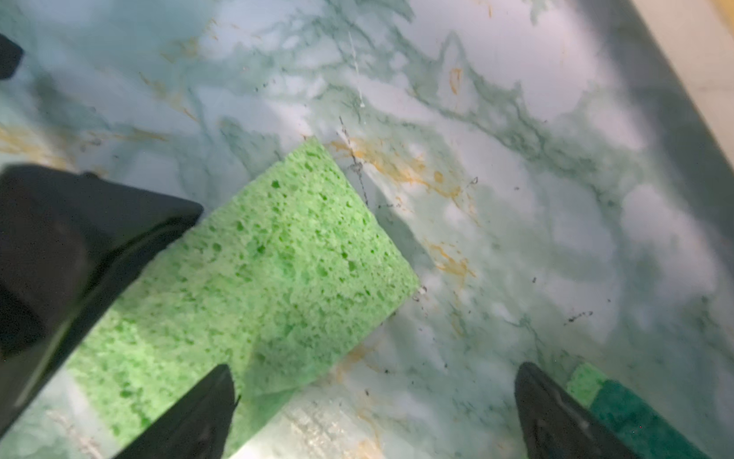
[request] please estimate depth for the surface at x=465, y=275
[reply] About 13.6 centimeters from the camera.
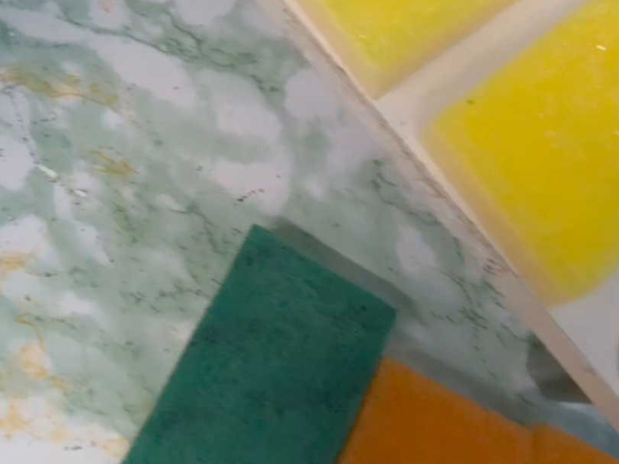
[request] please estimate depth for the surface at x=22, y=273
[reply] About 21.7 centimeters from the camera.
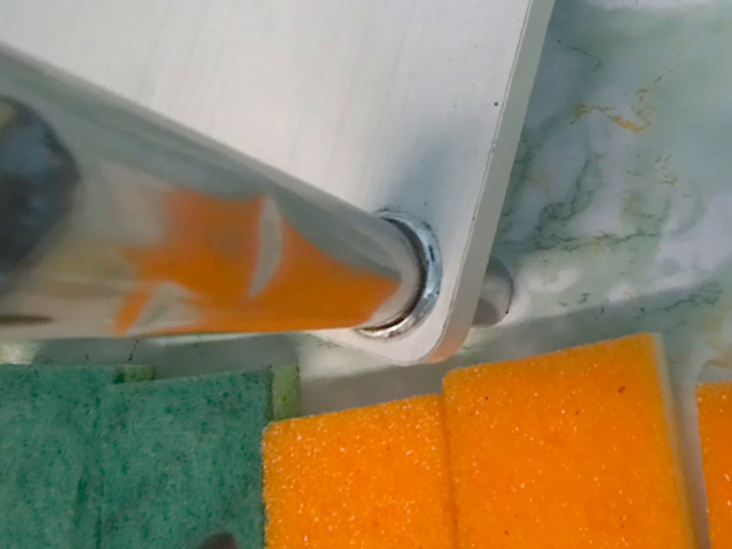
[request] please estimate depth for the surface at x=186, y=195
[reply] About 10.3 centimeters from the camera.
